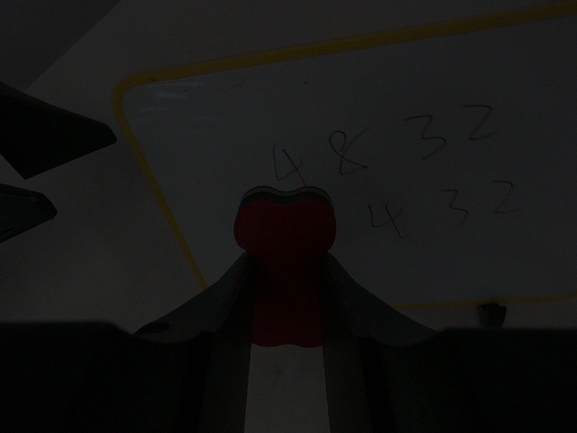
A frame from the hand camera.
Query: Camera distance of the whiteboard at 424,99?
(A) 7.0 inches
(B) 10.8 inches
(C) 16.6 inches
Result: A
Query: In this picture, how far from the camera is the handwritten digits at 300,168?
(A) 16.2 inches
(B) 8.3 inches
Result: B
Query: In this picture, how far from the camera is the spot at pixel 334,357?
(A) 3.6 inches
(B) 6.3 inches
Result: A
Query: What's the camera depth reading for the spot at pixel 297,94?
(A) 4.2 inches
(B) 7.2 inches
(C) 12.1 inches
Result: B
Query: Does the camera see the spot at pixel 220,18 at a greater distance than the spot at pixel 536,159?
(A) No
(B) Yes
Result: B
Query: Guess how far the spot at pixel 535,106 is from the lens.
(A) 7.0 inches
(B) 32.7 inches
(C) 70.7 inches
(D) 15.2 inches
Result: A
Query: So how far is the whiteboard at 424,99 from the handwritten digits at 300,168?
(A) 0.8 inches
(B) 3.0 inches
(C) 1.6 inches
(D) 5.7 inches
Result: B
